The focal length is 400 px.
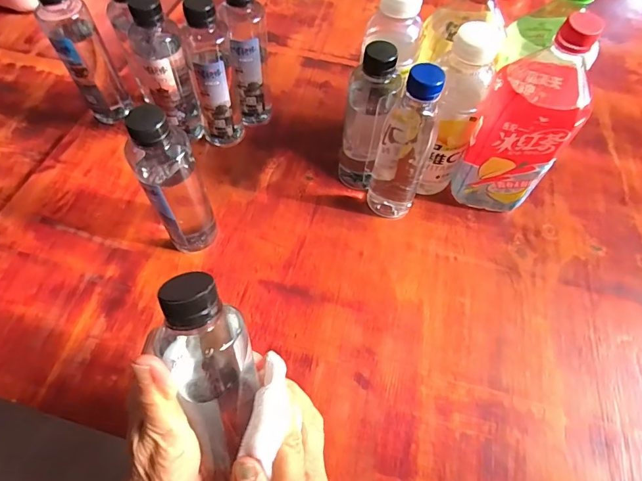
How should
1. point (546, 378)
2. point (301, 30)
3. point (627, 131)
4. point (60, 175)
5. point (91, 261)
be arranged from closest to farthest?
point (546, 378)
point (91, 261)
point (60, 175)
point (627, 131)
point (301, 30)

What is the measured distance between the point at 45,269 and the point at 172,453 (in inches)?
12.34

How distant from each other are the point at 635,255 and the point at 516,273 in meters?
0.15

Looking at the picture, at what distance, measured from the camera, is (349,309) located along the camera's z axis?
0.43 m

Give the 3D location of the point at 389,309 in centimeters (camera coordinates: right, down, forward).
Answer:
(7.3, 7.3, 42.9)

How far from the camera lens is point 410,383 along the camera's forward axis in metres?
0.39

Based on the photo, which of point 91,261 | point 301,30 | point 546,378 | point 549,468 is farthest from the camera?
point 301,30

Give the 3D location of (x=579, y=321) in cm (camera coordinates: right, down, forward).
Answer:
(27.4, 8.6, 42.9)

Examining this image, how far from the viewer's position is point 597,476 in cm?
35.7

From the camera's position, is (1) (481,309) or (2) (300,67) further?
(2) (300,67)

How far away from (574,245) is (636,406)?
177 mm

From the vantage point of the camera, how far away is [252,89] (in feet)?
1.69

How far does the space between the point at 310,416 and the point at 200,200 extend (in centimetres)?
24.4

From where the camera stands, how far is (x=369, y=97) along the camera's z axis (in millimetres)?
452

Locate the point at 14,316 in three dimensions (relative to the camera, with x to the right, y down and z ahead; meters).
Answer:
(-0.313, 0.078, 0.405)

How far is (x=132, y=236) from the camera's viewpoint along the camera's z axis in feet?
1.52

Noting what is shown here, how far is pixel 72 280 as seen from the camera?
1.413 feet

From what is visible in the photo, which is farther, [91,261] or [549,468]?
[91,261]

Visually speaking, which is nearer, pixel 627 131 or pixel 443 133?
pixel 443 133

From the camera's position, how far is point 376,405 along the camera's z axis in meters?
0.38

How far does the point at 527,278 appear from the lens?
453 millimetres

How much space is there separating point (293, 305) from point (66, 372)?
226mm

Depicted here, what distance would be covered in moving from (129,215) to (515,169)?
442 millimetres
